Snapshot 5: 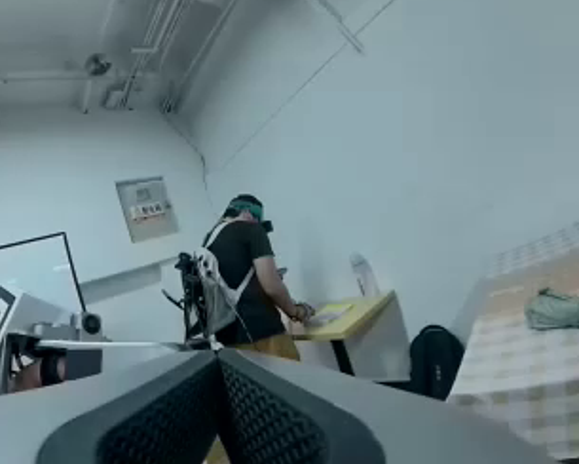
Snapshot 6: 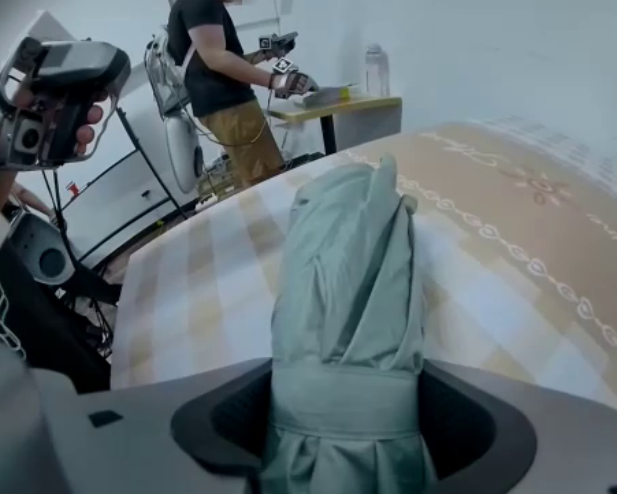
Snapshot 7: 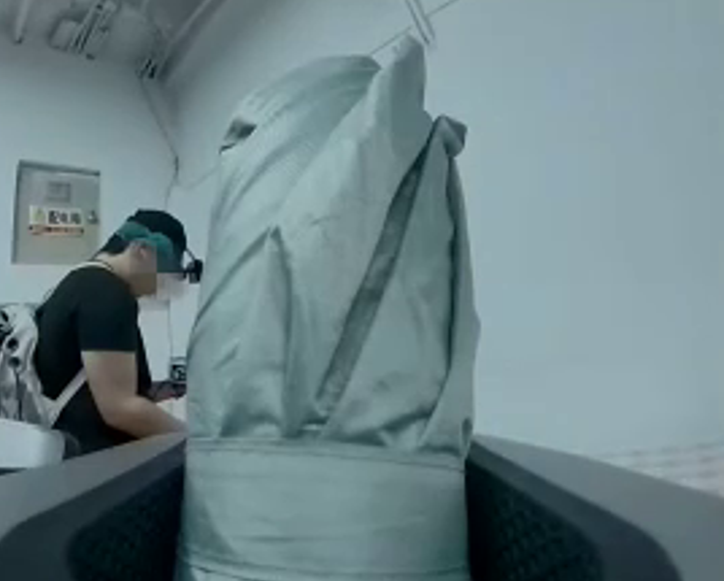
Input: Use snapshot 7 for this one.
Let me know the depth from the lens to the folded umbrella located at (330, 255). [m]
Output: 0.09 metres
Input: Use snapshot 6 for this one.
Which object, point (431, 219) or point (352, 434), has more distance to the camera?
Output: Point (431, 219)
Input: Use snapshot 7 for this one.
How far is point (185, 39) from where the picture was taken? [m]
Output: 2.07 metres
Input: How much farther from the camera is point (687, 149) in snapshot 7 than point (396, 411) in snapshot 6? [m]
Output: 0.73 metres
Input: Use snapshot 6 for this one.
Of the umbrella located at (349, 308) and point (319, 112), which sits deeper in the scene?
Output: Point (319, 112)
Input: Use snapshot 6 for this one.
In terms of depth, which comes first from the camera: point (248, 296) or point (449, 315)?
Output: Point (449, 315)
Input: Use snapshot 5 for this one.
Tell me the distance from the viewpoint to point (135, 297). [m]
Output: 1.94 metres
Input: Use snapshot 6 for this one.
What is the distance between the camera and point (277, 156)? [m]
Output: 1.10 metres
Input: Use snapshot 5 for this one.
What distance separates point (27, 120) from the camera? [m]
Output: 1.60 metres
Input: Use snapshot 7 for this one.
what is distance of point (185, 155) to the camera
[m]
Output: 2.19 metres
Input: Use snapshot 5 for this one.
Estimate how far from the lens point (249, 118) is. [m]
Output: 2.15 metres
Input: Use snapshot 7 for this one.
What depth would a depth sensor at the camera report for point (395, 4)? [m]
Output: 1.26 metres
